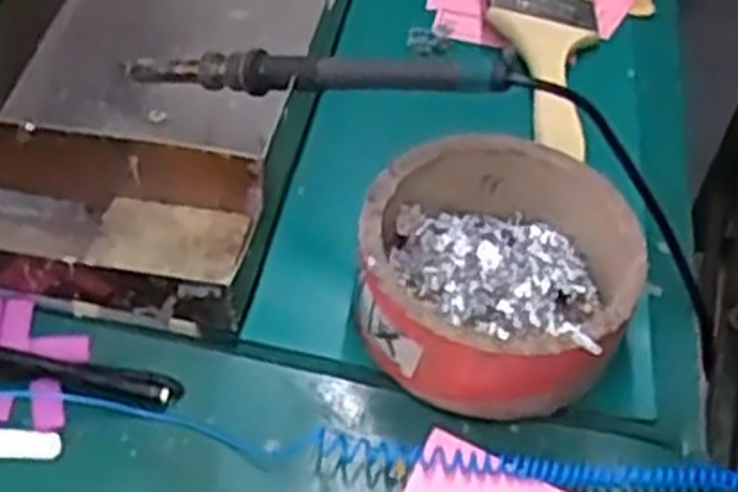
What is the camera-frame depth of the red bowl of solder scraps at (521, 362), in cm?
49.0
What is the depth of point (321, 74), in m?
0.507
